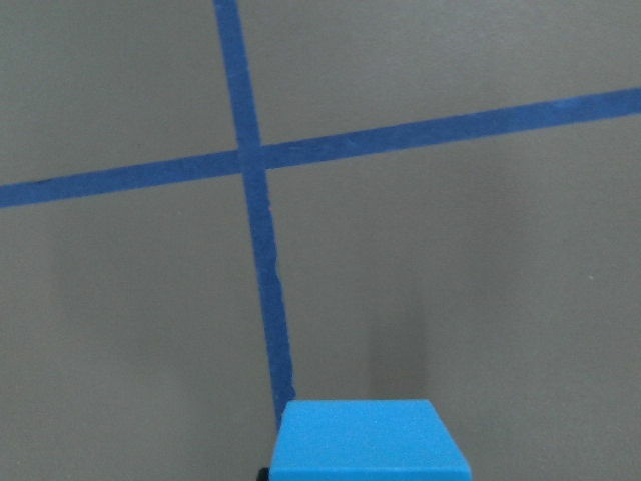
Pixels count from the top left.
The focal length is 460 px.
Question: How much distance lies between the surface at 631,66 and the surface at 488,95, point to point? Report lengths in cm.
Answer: around 5 cm

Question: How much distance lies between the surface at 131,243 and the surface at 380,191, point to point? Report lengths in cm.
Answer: around 10 cm

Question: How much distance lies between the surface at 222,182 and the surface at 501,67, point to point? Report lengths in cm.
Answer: around 12 cm

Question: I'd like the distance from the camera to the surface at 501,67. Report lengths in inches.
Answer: around 7 in

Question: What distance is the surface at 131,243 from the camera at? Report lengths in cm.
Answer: around 19 cm

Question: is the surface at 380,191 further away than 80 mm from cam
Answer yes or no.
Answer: yes

